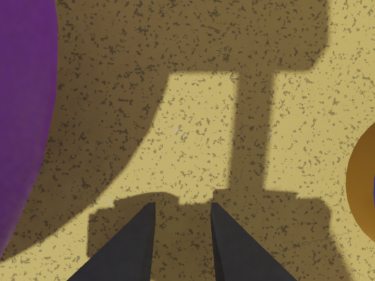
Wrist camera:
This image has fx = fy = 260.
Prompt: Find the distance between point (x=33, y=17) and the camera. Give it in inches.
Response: about 1.3 in

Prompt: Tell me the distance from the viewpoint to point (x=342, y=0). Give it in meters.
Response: about 0.113 m

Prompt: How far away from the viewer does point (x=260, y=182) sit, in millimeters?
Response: about 111 mm

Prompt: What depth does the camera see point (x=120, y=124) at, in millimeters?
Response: about 105 mm

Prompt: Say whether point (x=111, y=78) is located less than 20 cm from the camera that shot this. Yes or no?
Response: yes

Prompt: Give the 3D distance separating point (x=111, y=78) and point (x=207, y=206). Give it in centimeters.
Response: about 6.7 cm

